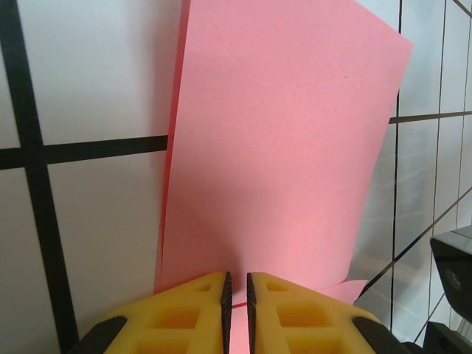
(1) The pink paper at pixel (290, 82): still ahead of the fingertips after they advance 3 cm in the direction they face? True or false?
Solution: True
(2) left shift needed to align gripper with the pink paper at pixel (290, 82)? True or false?
Solution: False
(3) According to the camera on the gripper, do we move up or down to point at the pink paper at pixel (290, 82)?
Solution: up
